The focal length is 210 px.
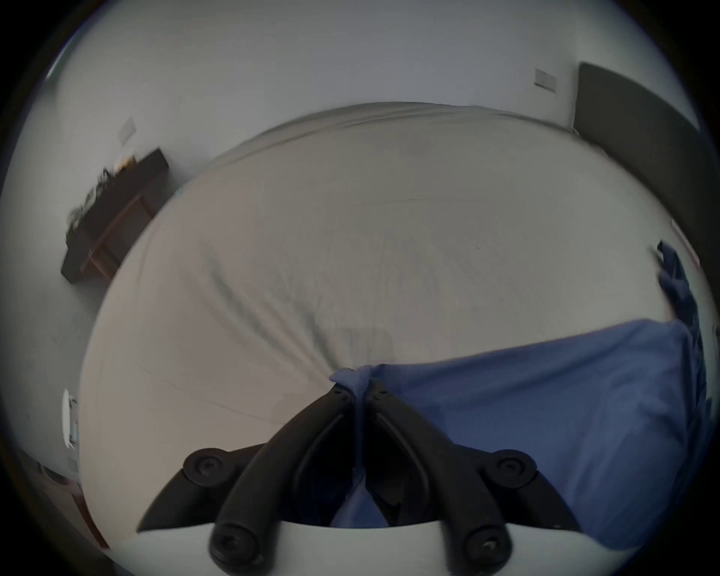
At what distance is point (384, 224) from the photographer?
0.20 metres

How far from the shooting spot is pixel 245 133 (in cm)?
70.7

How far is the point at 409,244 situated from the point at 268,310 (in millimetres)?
133

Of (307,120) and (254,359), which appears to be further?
(307,120)

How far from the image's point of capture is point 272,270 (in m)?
0.19

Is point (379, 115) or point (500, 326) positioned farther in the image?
point (379, 115)

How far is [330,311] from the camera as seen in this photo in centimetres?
15.5

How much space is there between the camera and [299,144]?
1.497 ft

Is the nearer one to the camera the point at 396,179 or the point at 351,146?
the point at 396,179

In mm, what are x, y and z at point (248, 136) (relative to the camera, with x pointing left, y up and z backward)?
(512, 699, -726)

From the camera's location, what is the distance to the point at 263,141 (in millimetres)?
595

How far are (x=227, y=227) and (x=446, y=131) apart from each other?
19.48 inches

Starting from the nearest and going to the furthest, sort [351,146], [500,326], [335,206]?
[500,326]
[335,206]
[351,146]

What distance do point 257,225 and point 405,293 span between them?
20.7 centimetres

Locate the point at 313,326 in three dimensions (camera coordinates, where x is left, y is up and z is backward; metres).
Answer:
(0.034, -0.027, -0.151)

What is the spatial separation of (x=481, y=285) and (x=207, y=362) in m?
0.23

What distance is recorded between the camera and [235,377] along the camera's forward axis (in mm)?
135

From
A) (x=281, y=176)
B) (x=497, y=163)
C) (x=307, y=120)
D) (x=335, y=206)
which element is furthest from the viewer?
(x=307, y=120)

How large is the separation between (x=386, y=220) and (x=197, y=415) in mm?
248

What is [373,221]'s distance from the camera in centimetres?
20.8

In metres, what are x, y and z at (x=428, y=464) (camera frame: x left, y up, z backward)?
(-0.020, -0.052, -0.047)

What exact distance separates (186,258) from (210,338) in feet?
0.58

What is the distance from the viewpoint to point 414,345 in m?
0.13
